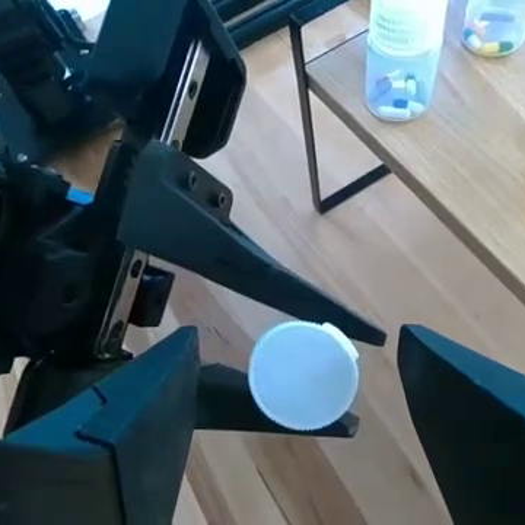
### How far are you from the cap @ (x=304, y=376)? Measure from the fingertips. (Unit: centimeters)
0.9

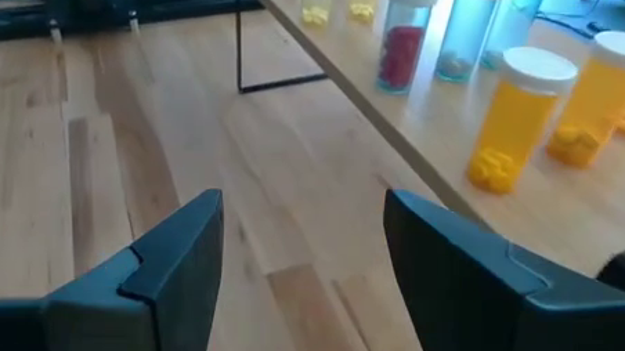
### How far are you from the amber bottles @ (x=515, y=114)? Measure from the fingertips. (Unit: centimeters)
11.7

